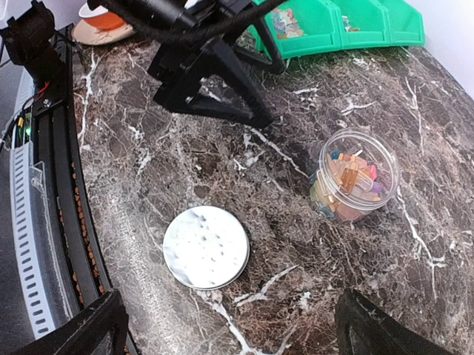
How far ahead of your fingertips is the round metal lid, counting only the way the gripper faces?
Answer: 0.122 metres
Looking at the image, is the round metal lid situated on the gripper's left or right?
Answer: left
